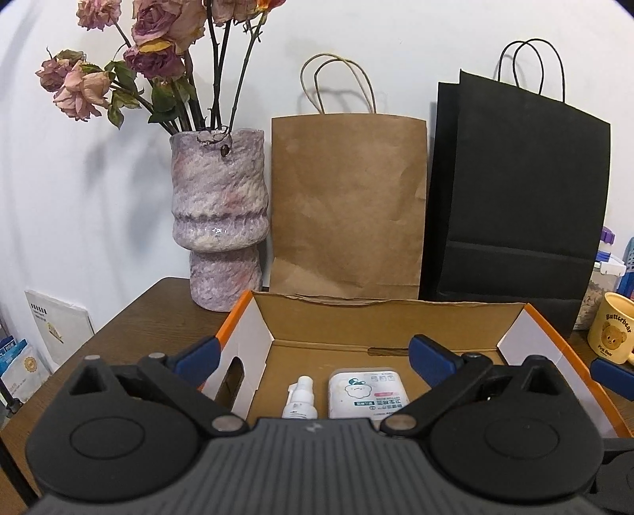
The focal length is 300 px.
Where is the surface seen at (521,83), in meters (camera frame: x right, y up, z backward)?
(0.319, 0.280, -0.309)

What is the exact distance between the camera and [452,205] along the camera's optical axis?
0.30 meters

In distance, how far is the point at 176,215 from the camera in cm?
34.1

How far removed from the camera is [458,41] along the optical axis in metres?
0.30

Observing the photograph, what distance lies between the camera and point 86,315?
2.040ft

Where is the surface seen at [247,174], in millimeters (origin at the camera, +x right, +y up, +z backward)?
(-81, 107, -337)

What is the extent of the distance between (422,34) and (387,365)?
0.45m

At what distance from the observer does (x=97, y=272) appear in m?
0.56

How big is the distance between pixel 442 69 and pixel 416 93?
6.0cm

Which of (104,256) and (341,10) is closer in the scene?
(341,10)

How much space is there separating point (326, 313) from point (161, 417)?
0.864ft

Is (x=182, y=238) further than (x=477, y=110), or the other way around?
(x=182, y=238)

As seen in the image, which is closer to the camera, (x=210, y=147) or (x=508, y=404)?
(x=508, y=404)

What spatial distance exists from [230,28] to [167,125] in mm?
205

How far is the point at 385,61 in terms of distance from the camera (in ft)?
1.11

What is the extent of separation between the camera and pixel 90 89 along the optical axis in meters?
0.21

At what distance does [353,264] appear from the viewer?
14.88 inches

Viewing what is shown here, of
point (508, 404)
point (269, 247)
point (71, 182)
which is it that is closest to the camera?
point (508, 404)

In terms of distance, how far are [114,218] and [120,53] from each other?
1.132 feet

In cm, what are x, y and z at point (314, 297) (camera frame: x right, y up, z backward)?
(-0.1, -3.5, -30.9)

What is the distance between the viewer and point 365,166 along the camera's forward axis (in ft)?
1.13

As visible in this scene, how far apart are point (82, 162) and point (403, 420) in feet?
2.33

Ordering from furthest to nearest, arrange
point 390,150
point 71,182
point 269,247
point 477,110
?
point 71,182 → point 269,247 → point 390,150 → point 477,110
